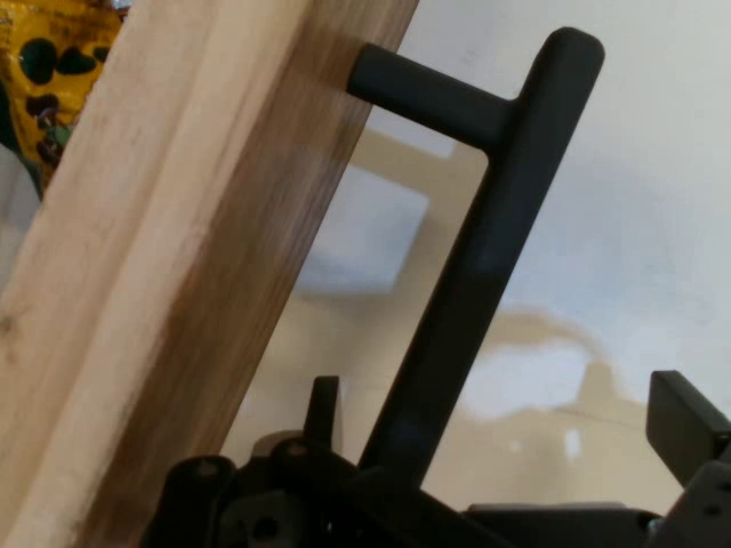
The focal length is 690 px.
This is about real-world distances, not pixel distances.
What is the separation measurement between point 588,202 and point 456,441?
0.308 feet

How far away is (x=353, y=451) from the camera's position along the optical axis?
0.776ft

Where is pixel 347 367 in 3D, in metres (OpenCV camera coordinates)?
(-0.006, 0.033, 0.240)

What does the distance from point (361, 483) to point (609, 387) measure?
148mm

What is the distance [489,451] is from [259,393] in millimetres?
81

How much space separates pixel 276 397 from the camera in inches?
9.44

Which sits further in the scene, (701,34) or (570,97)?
(701,34)

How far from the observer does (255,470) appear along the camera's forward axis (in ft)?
0.422

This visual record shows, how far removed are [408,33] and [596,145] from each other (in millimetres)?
78

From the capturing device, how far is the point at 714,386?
0.230 metres

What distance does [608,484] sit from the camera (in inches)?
9.03

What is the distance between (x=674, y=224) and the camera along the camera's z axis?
237mm

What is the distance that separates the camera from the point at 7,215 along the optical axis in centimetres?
24.3

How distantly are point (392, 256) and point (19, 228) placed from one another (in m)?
0.130

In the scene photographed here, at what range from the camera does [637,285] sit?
0.236m

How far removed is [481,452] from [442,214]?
83mm

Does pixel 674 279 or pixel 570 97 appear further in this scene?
pixel 674 279

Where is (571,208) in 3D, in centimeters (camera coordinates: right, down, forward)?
(7.1, -2.2, 24.0)

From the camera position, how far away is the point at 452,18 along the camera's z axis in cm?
24.9

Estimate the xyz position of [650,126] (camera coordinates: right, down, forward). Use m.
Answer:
(0.098, -0.051, 0.241)

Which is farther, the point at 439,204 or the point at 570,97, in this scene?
the point at 439,204
